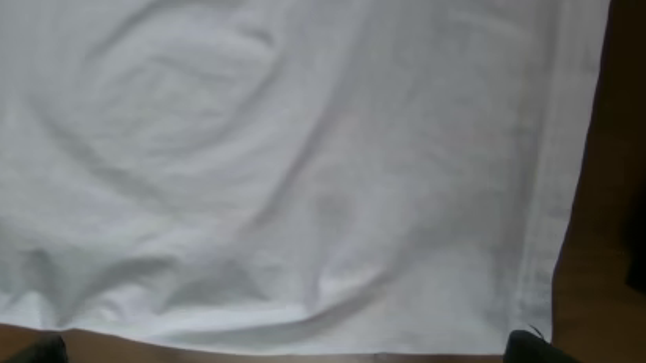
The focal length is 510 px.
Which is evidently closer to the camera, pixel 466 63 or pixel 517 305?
pixel 466 63

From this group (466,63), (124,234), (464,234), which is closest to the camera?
(466,63)

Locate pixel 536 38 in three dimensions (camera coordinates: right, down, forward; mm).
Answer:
(100, -67, 249)

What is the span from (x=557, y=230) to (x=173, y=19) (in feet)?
0.761

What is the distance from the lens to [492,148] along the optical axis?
26.9 centimetres

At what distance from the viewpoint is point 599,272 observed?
28.6 cm

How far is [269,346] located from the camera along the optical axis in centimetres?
33.1

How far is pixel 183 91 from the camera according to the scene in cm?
27.8

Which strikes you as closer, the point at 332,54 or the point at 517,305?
the point at 332,54

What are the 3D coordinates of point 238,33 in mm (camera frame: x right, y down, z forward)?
(-45, -77, 264)

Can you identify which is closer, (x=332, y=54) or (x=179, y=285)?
(x=332, y=54)

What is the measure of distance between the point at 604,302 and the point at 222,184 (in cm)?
22.3

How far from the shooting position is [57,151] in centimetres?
30.1

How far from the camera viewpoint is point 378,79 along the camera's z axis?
0.264m

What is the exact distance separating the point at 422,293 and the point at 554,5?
0.165 meters

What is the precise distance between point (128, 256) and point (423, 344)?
0.194 metres

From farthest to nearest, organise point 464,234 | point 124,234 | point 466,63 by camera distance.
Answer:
point 124,234 → point 464,234 → point 466,63

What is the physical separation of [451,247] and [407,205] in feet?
0.115

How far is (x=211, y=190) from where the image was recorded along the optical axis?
29.7cm

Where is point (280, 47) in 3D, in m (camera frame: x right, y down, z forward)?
(-0.022, -0.069, 0.264)

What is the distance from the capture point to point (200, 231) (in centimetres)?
30.7

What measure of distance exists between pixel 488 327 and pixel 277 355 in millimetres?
133

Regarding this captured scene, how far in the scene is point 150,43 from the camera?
0.271m
